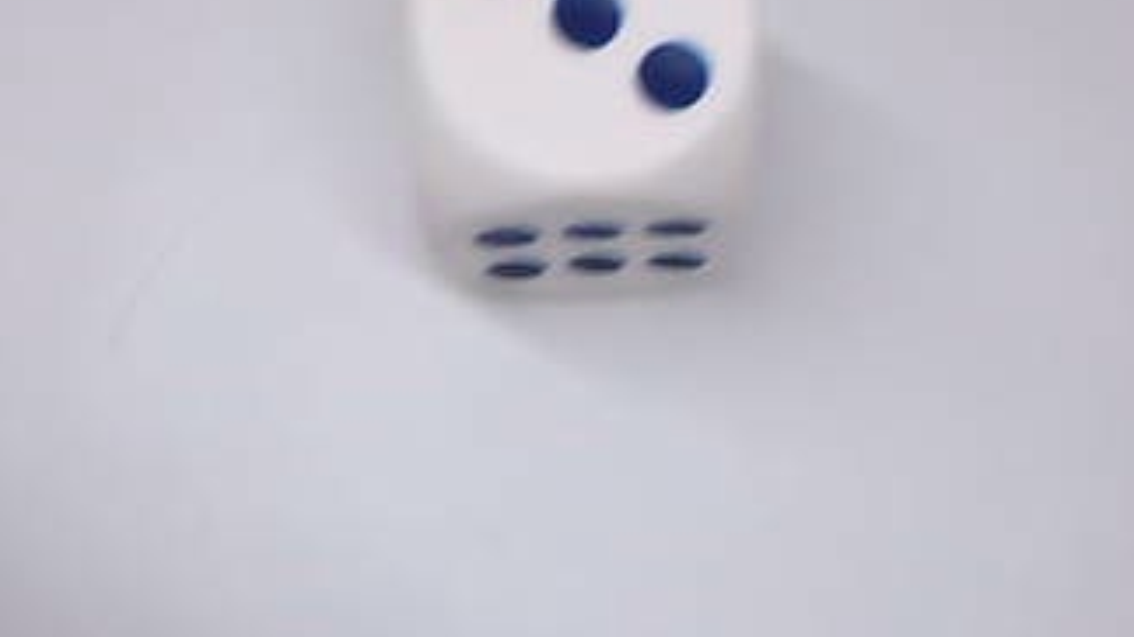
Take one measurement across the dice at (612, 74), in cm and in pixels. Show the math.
Actual size ~ 7.9 cm
Edge pixels: (414, 87), (760, 66)
Apparent size = sqrt((760 - 414)**2 + (87 - 66)**2) = 347 px
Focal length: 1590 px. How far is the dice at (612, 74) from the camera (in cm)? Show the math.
Distance from the camera = focal length * actual size / apparent size = 1590 * 7.9 / 347 = 36.2 cm
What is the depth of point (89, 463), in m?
0.41
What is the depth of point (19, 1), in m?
0.45
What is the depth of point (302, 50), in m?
0.45
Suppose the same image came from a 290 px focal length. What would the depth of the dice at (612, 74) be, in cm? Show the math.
Distance from the camera = focal length * actual size / apparent size = 290 * 7.9 / 347 = 6.6 cm
